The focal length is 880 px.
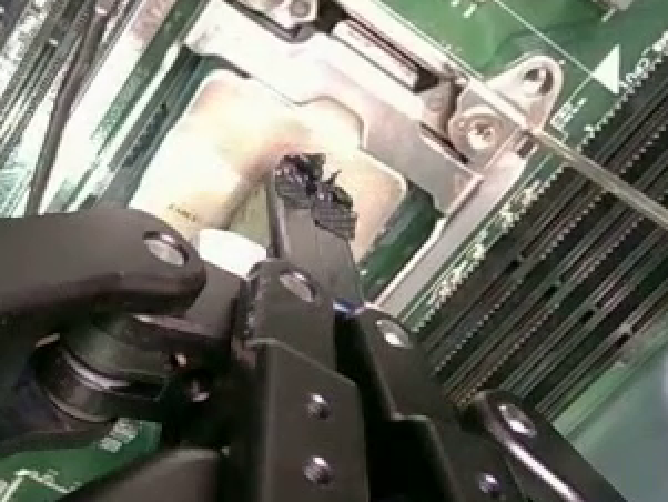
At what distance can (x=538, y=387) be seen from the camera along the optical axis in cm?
19.3

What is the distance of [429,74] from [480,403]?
61 millimetres

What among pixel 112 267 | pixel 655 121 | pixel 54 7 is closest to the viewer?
pixel 112 267

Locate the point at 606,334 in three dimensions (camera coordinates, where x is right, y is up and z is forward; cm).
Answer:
(5.6, -1.7, 18.9)

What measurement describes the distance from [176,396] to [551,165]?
0.299 ft

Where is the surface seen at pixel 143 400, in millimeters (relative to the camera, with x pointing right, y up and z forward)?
(-24, -19, 110)

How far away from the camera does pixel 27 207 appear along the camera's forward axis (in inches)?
6.31

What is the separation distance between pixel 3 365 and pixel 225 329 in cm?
3.2

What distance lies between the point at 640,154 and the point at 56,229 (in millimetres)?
115

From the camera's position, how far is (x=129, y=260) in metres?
0.11

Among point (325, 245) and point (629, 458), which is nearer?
point (325, 245)

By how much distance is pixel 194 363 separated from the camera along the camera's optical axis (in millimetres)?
115

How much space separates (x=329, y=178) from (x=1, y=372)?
7.8 centimetres

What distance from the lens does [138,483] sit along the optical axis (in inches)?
3.11

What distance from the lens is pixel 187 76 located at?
0.15 m

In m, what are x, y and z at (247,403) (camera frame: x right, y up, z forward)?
(-0.009, -0.016, 0.092)

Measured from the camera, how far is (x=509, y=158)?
167 mm

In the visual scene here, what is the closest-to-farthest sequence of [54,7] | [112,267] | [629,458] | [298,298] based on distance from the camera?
[112,267]
[298,298]
[54,7]
[629,458]

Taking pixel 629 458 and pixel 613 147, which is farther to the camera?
pixel 629 458

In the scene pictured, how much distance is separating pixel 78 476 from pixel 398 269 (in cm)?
8.7

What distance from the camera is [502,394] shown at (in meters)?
0.13

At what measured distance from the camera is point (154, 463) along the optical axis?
0.274 ft

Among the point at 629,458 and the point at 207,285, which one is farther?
the point at 629,458
